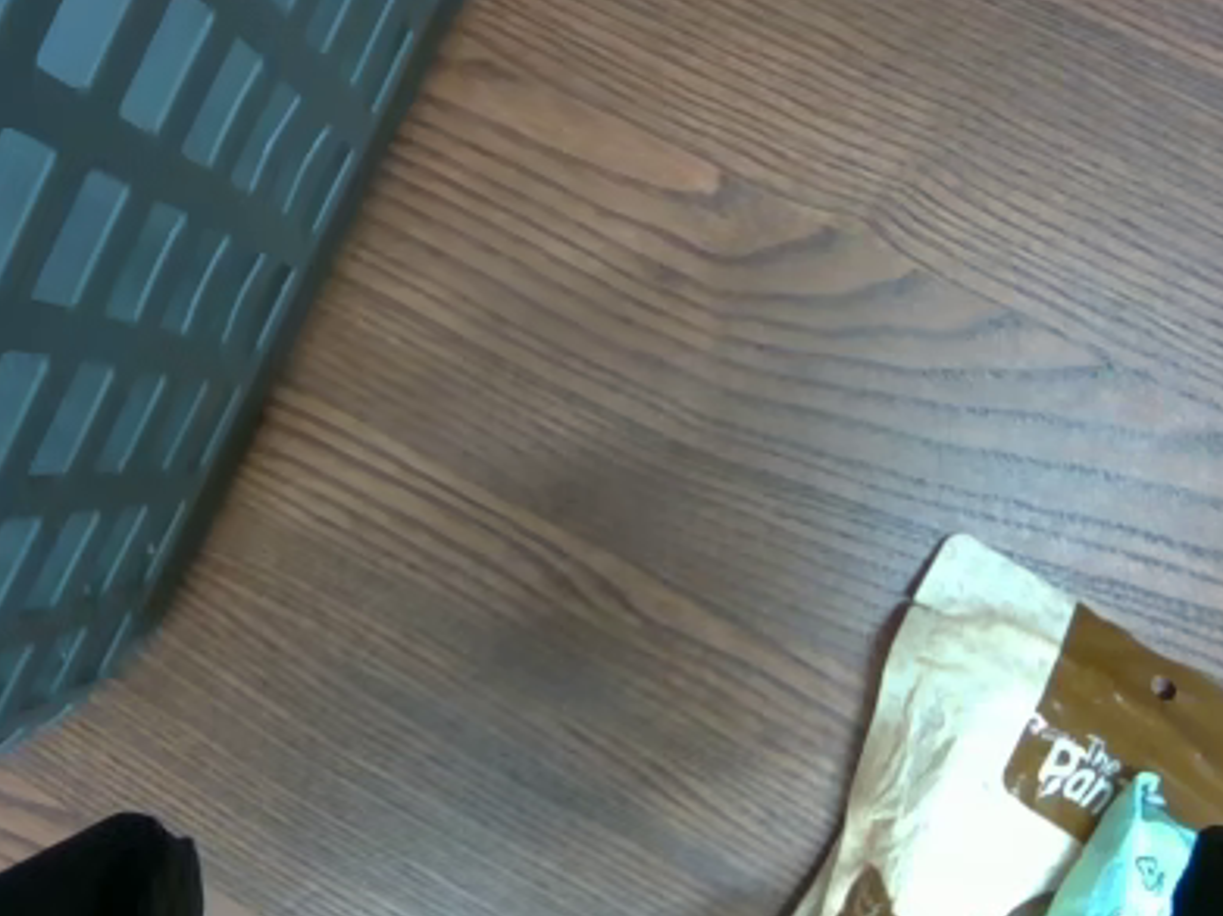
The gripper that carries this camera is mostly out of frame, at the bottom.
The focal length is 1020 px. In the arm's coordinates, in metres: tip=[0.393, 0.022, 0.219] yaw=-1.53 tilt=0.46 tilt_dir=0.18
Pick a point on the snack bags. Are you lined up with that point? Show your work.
Snack bags: at (1061, 858)
Where the gripper would land: (712, 627)
Gap right in the picture ≈ 0.100 m
Gap up in the picture ≈ -0.060 m
Picture right, in the arm's axes = (cos(yaw), sin(yaw)) = (cos(-1.53), sin(-1.53)) = (0.041, -0.999)
Picture up, in the arm's axes = (-sin(yaw), cos(yaw)) = (0.999, 0.041)
Move = gap right × picture right + gap up × picture up = 0.100 × (0.041, -0.999) + (-0.060) × (0.999, 0.041) = (-0.056, -0.102) m
New position = tip + move = (0.393, 0.022) + (-0.056, -0.102) = (0.337, -0.080) m
Distance to move = √((-0.056)² + (-0.102)²) = 0.116 m
Lined up (within 0.02 m)? 0.116 ≥ 0.02, so no
